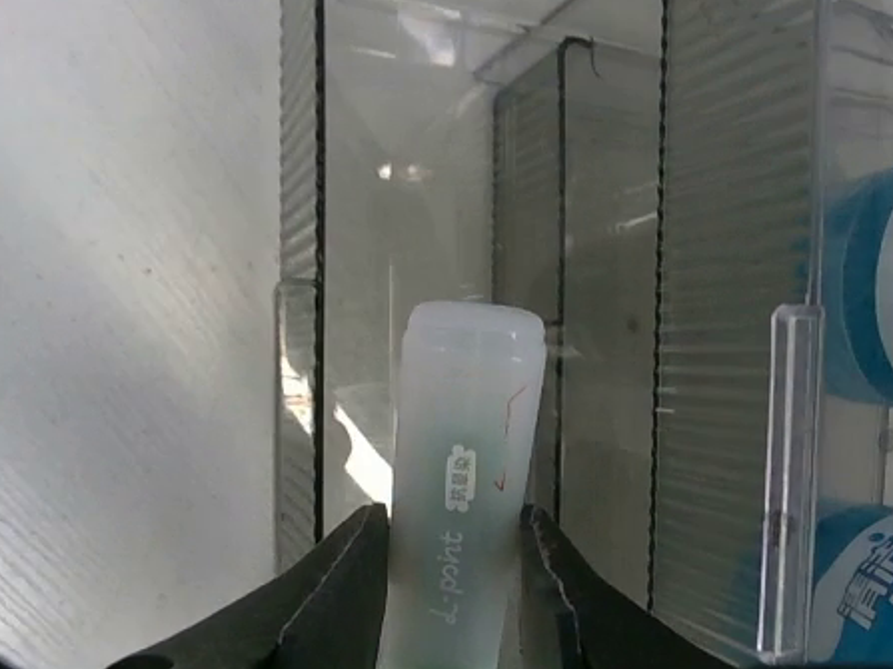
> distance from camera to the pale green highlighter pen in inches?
6.1 inches
